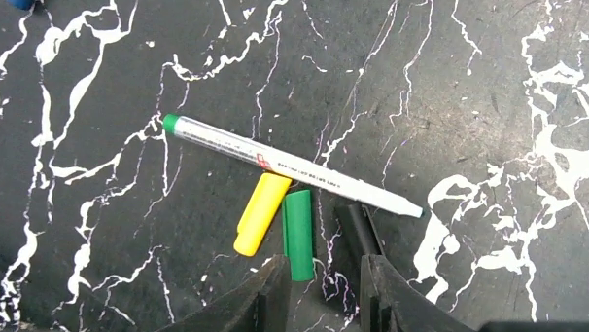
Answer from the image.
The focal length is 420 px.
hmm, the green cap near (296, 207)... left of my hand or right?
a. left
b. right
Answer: a
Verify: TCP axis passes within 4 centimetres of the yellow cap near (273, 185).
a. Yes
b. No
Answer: a
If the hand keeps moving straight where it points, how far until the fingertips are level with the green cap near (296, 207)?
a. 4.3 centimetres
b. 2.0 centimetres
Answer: a
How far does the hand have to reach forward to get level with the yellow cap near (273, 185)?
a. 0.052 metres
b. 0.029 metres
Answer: a
